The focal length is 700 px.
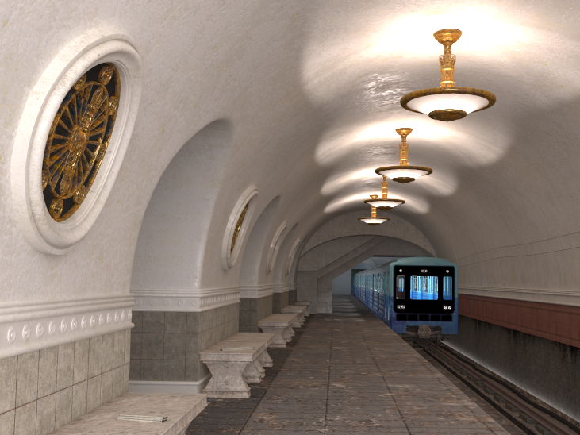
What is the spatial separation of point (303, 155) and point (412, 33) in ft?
14.1

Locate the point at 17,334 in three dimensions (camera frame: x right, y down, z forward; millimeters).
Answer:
(-1321, 570, 3497)

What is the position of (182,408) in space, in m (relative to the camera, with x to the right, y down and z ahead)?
(-0.70, 1.25, 4.62)

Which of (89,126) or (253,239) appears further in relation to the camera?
(253,239)

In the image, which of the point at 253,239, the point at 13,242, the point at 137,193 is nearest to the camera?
the point at 13,242

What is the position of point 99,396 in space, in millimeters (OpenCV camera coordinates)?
(-1250, 1178, 4696)

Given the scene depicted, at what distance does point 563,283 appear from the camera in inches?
478

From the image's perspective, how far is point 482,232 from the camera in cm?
1740

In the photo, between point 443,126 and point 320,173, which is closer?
point 443,126

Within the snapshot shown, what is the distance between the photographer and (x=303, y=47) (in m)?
6.62

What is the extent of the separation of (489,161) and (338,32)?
6753 mm

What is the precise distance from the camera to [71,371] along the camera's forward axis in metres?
4.21

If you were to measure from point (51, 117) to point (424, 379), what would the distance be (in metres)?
7.45

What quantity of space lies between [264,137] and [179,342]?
8.48ft

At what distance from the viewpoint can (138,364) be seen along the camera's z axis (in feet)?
26.4

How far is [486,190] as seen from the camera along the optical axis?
1454 cm

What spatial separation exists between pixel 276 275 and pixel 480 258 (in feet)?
18.7

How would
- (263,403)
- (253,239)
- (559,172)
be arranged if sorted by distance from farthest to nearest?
(253,239)
(559,172)
(263,403)

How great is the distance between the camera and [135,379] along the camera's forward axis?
8.03 meters

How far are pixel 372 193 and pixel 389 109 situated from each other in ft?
35.2

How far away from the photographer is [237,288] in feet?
36.4

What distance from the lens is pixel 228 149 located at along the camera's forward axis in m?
7.45
